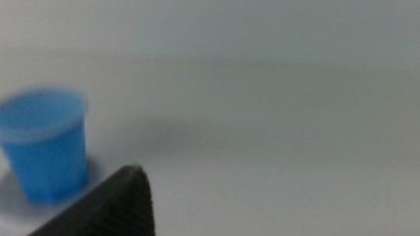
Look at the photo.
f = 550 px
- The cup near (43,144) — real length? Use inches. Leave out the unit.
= 3.6
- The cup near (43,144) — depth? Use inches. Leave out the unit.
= 15.8
